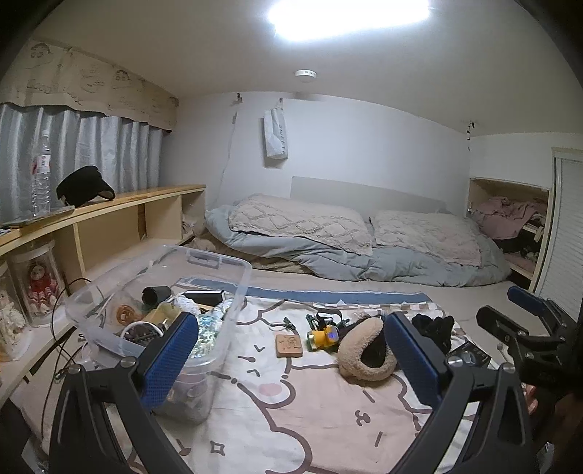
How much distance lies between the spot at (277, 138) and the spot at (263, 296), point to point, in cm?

~90.8 centimeters.

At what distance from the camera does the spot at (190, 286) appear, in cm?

~68.2 centimeters.

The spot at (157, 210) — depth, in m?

~1.054 meters.

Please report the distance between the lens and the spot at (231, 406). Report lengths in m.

~0.330 meters.

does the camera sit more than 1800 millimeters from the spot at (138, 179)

No.

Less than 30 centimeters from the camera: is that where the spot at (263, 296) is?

No.

